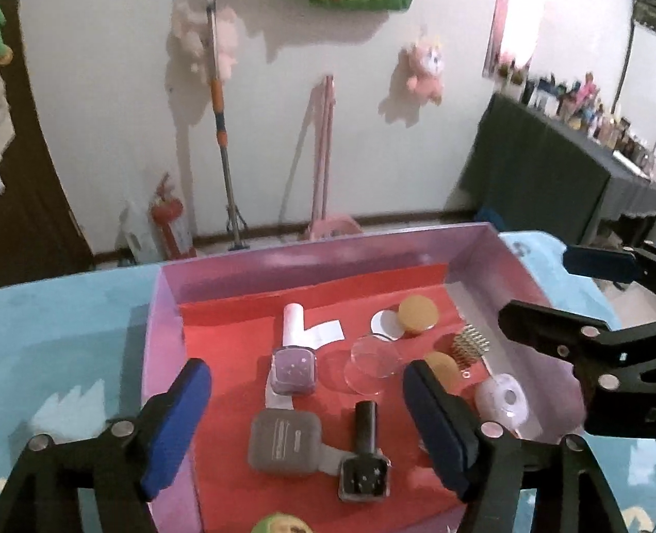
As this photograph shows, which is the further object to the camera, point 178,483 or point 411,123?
point 411,123

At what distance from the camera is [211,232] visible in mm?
1313

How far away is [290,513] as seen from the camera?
16.4 cm

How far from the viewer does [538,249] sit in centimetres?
39.9

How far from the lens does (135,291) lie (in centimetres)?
28.3

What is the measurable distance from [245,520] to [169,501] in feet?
0.19

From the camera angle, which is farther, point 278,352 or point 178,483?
point 278,352

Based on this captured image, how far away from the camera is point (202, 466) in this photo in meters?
0.18

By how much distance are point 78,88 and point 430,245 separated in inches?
46.22

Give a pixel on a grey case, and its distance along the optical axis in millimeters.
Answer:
[282,441], 186 millimeters

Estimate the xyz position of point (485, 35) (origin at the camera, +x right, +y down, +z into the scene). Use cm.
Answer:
(67.0, -95.9, 94.2)

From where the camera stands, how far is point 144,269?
12.04 inches

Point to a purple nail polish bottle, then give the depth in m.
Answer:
(292, 372), 0.222 m

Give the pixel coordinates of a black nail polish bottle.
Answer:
(364,462)

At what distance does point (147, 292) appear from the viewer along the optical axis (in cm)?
28.4

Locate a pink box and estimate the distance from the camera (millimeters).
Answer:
(308, 256), 259 millimeters

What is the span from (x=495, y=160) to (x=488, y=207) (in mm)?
227

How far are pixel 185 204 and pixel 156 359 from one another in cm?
114.7

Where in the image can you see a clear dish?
[372, 364]

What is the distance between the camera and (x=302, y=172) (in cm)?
124.1

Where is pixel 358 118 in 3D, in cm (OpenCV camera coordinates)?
(12.2, -56.7, 112.9)

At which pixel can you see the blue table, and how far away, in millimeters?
(39,354), 211 millimeters
